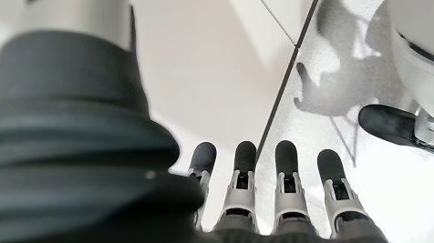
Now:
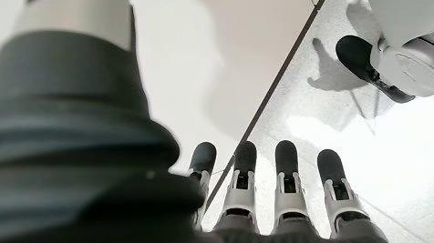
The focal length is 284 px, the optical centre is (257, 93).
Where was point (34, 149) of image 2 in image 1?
on the gripper
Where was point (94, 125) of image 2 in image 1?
on the gripper
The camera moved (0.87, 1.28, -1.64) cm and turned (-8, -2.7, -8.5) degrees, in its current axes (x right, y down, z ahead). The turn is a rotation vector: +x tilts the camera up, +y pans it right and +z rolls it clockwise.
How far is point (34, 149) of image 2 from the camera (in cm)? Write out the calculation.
Match in image 1: it moves with the camera, so can't triangulate
Depth by eye: about 4.7 cm
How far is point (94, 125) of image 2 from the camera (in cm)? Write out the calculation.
Match in image 1: it moves with the camera, so can't triangulate
Depth by eye: about 5.1 cm
